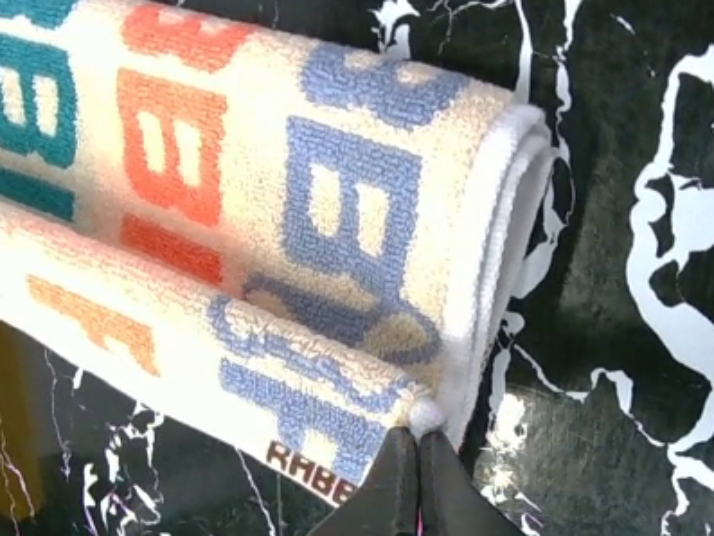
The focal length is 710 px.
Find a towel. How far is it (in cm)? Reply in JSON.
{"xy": [263, 227], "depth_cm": 18.0}
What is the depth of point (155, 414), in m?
0.258
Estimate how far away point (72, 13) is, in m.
0.191
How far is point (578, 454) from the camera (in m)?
0.181
